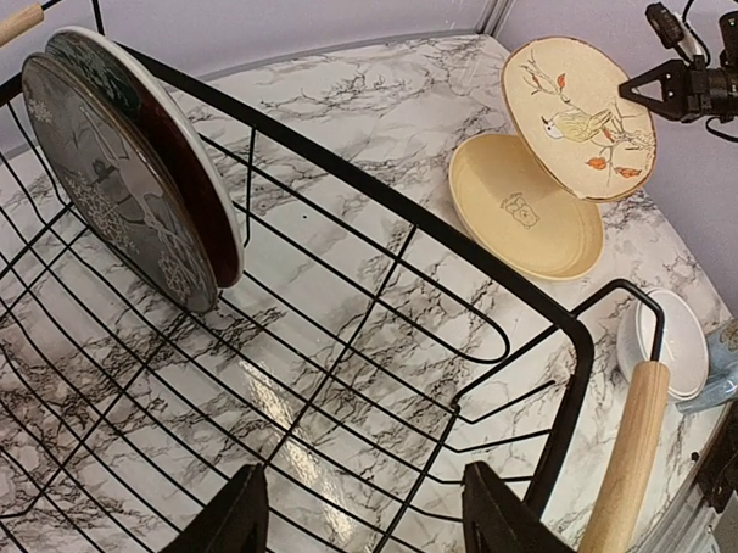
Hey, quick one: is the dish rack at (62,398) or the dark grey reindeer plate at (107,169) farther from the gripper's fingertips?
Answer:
The dish rack
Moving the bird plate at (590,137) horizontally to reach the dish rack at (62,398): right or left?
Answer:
Left
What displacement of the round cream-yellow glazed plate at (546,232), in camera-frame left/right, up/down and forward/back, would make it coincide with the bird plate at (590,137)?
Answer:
3.9cm to the right, 10.1cm up and 4.8cm back
